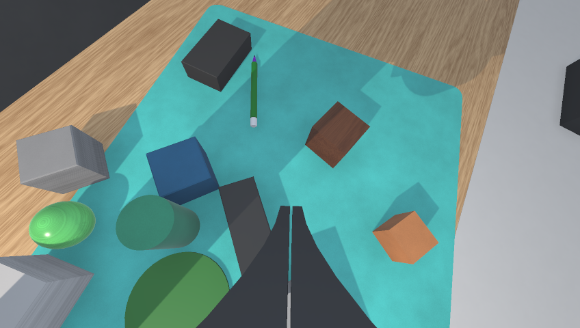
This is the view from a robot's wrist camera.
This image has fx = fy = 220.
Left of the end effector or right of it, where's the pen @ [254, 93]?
Left.
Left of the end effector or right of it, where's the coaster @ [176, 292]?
Left.
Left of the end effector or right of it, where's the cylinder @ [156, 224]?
Left.
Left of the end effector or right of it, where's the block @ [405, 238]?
Right.
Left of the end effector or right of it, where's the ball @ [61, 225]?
Left.
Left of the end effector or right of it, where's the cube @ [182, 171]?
Left.
